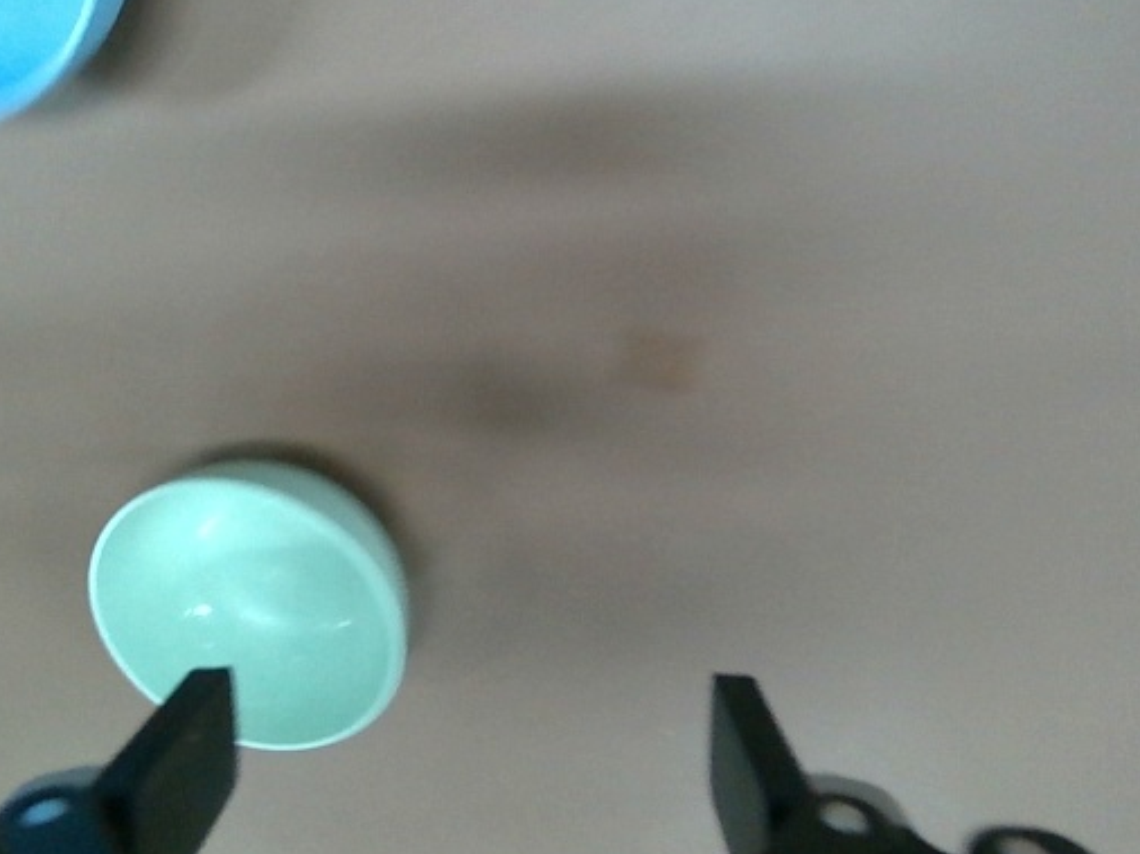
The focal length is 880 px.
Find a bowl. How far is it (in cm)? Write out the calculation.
Pixel: (248, 566)
Edge pixels: (247, 460), (247, 744)
Span in the image = 744 - 460 = 284 px
True span ≈ 12.2 cm
Depth = focal length × true span / span in the image = 880 × 12.2 / 284 = 37.8 cm
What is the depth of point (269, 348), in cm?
36.0
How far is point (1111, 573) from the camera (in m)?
0.353
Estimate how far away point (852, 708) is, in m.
0.396
